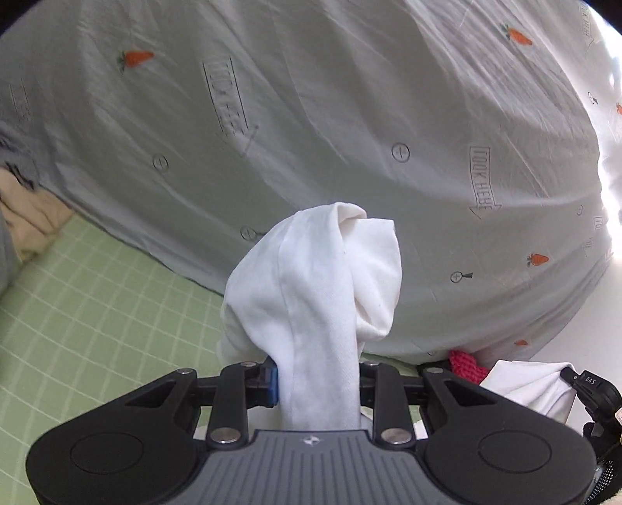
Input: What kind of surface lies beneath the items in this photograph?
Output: The items lie on a green fabric-like surface with a pattern of pale grid lines.
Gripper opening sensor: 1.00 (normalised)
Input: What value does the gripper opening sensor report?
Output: The gripper opening sensor reports a normalised value of 1.00.
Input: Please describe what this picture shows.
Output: A black gripper holds up a piece of white cloth in front of a hanging light grey fabric printed with small orange carrots, while part of a second gripper and more white cloth are visible at the right.
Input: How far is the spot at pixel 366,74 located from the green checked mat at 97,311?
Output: 19 in.
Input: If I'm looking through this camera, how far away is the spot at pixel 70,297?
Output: 12 in.
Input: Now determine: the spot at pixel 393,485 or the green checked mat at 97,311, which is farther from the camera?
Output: The green checked mat at 97,311.
